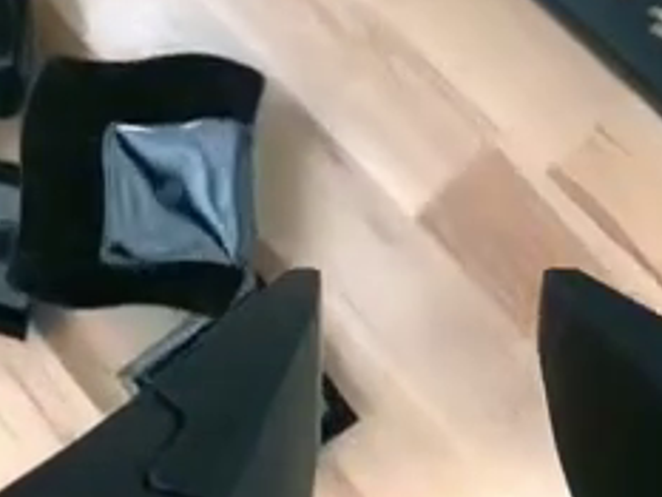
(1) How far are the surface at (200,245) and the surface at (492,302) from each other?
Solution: About 10.1 centimetres.
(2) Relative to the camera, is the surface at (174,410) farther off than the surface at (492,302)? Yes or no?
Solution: No.
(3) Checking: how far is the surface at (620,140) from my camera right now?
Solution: About 31.2 centimetres.
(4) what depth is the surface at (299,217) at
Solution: About 33.4 centimetres.
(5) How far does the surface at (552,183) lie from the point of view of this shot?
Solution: About 31.6 centimetres.
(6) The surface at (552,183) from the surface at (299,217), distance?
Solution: About 9.0 centimetres.
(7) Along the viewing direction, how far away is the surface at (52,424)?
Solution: About 35.0 centimetres.
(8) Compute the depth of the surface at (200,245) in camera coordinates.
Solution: About 31.0 centimetres.
